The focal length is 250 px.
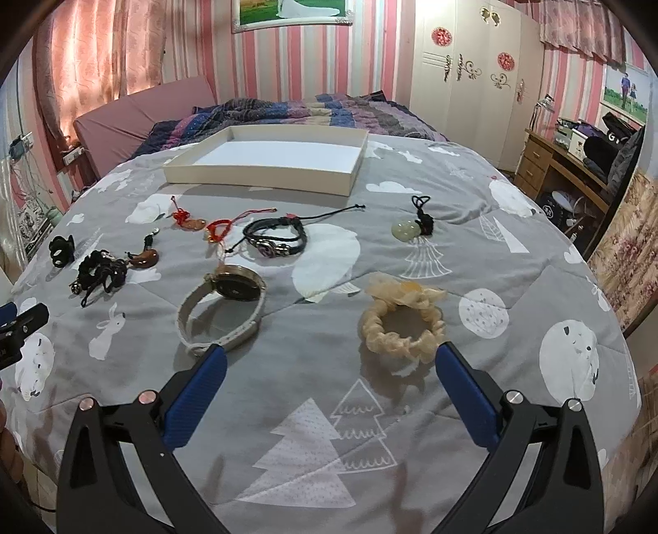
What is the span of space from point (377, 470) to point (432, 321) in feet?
0.385

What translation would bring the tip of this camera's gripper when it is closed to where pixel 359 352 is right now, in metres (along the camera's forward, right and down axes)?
(0.045, 0.020, 0.023)

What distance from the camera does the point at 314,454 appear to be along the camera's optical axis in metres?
0.122

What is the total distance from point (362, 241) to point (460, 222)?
145mm

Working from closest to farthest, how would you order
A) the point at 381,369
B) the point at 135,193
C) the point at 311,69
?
1. the point at 381,369
2. the point at 135,193
3. the point at 311,69

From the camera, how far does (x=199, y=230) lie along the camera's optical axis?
272 millimetres

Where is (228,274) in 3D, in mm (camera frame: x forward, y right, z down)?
(179, -75, 3)

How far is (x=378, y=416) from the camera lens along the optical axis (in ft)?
0.461

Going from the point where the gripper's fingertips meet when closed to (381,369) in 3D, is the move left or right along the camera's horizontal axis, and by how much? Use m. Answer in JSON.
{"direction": "right", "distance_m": 0.035}

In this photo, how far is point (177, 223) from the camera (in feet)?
0.911

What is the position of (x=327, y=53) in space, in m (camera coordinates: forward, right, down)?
(2.050, -0.026, -2.402)

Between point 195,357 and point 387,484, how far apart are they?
15.8 centimetres

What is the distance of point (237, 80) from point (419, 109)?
6.851 ft

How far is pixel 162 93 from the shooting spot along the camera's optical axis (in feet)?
4.836

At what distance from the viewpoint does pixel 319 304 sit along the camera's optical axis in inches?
8.02

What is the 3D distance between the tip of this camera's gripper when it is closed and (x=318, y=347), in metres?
0.052

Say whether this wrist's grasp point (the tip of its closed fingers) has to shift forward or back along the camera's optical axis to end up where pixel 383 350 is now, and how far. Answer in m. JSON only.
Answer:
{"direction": "forward", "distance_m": 0.029}

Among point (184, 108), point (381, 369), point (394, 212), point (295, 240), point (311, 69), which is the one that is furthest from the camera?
point (311, 69)

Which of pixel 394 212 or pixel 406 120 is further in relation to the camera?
pixel 406 120

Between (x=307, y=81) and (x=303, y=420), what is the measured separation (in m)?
3.130

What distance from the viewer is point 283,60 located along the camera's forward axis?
2101 mm

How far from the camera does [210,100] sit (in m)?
2.272

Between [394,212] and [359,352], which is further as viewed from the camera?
[394,212]

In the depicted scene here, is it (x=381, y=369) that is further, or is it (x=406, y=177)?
(x=406, y=177)

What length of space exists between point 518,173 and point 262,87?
2.915 meters

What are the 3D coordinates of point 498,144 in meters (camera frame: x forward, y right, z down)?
(2.131, 1.902, -1.417)

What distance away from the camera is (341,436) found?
132 mm
